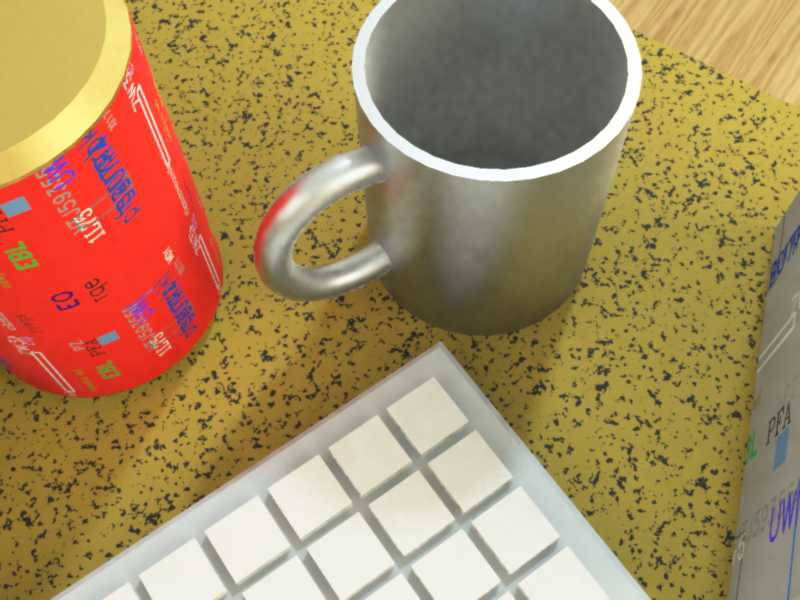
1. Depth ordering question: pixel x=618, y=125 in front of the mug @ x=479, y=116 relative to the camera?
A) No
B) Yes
B
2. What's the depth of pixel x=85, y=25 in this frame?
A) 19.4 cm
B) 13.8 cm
A
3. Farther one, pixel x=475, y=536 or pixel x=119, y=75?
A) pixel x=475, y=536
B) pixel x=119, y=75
A
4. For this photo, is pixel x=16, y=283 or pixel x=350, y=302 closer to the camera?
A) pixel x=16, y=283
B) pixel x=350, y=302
A
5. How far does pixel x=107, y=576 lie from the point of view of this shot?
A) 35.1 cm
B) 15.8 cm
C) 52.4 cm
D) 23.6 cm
D
